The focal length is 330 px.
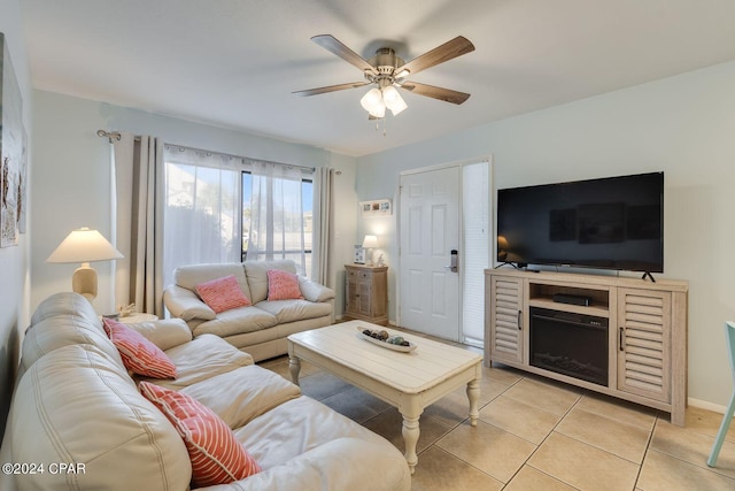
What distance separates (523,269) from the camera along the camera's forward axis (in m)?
3.16

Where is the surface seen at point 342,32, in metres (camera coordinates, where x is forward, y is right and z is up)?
(1.98, -0.15, 1.28)

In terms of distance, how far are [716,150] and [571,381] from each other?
2021 millimetres

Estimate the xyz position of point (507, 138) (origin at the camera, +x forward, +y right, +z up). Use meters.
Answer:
(3.47, 1.48, 1.13)

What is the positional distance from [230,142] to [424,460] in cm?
371

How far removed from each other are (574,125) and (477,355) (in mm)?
2329

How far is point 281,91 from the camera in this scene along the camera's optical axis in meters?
2.79

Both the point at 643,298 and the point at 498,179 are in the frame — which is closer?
the point at 643,298

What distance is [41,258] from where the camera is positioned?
9.34 feet

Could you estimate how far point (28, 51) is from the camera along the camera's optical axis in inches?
86.2

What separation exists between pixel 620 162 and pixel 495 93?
3.96 feet

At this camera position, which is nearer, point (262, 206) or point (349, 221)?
point (262, 206)

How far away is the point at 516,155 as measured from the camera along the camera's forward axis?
341cm

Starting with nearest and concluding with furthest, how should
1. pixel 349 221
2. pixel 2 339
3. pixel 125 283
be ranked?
pixel 2 339 < pixel 125 283 < pixel 349 221

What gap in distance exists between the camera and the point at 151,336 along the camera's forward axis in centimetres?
230

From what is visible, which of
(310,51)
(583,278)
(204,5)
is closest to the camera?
(204,5)

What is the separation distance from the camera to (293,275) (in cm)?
405

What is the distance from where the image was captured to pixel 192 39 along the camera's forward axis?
205cm

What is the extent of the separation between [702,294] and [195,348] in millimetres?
3701

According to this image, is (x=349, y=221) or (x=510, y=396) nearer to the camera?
(x=510, y=396)

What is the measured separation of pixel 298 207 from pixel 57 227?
2.42 meters

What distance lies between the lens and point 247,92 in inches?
111

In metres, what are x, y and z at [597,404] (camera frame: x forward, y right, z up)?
(2.53, 1.78, -1.22)
